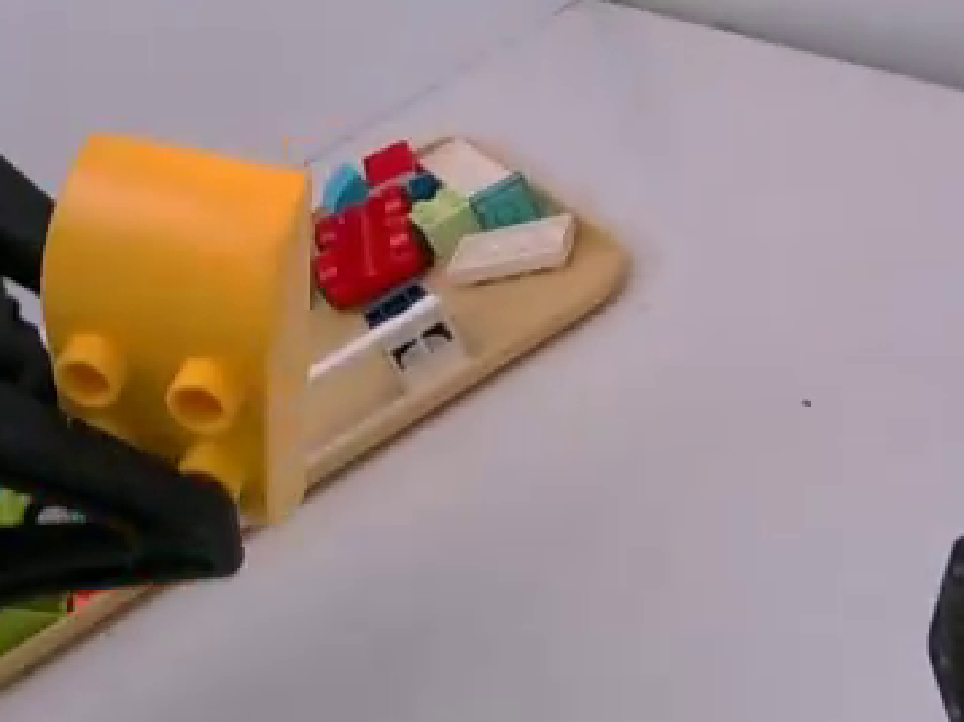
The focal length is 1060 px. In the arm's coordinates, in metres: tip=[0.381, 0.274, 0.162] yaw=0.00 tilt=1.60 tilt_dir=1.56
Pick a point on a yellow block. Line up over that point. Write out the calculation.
Yellow block: at (176, 278)
Where the gripper would land: below the picture
Error right in the picture ≈ -0.025 m
Error up in the picture ≈ 0.049 m
Picture right, in the arm's axes = (cos(yaw), sin(yaw)) = (cos(0.00), sin(0.00)) = (1.000, 0.000)
Picture up, in the arm's axes = (-sin(yaw), cos(yaw)) = (0.000, 1.000)
Move = error right · picture right + error up · picture up = -0.025 · (1.000, 0.000) + 0.049 · (0.000, 1.000) = (-0.025, 0.049) m
Goal = tip + move = (0.381, 0.274) + (-0.025, 0.049) = (0.356, 0.323) m
Distance to move = √((-0.025)² + 0.049²) = 0.055 m
Lined up to begin with (within 0.02 m)? 0.055 ≥ 0.02, so no
